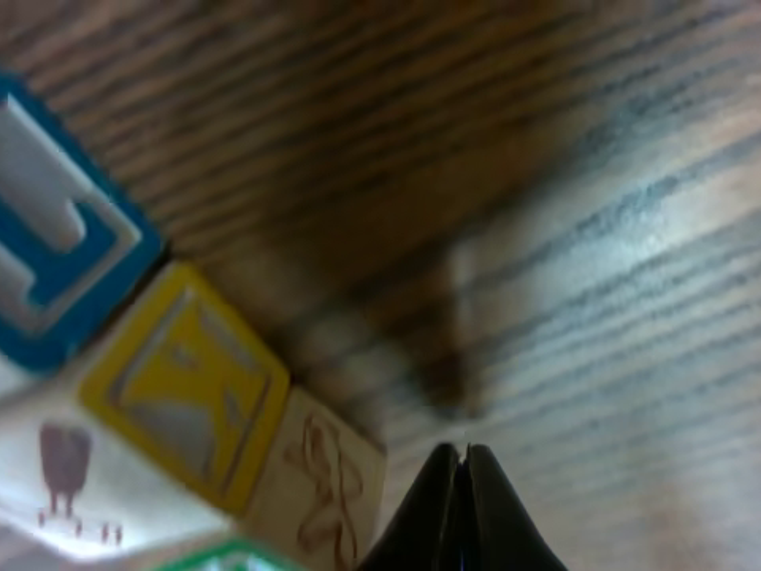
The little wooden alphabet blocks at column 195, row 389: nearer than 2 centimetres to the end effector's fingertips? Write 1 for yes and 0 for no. 0
